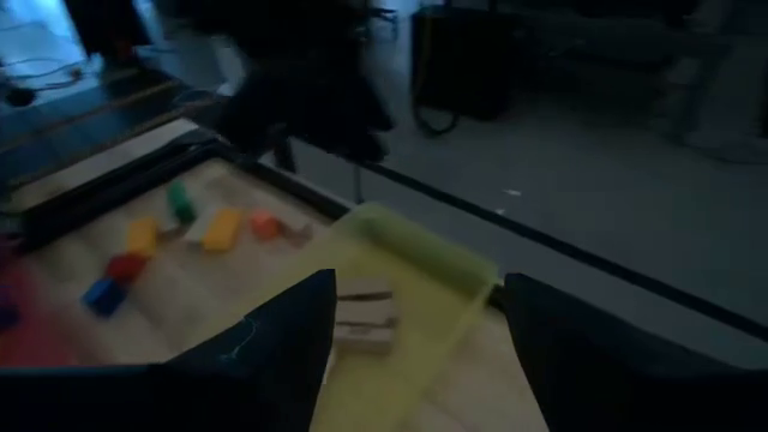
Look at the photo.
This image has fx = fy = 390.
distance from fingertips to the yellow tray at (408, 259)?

~38.1 cm

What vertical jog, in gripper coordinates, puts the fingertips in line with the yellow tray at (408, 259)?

16.5 cm down

